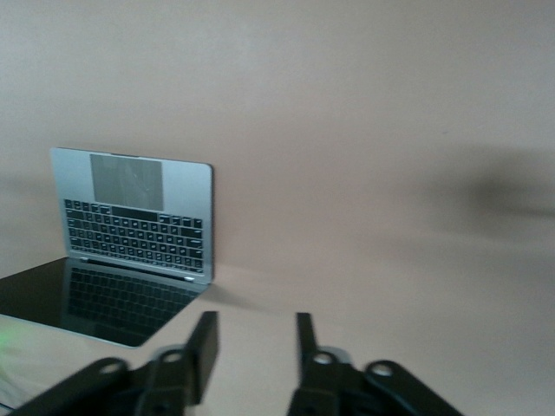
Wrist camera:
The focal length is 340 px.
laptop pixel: (131, 224)
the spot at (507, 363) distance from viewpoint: 0.511 m.
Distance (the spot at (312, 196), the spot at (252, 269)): 0.164 m.
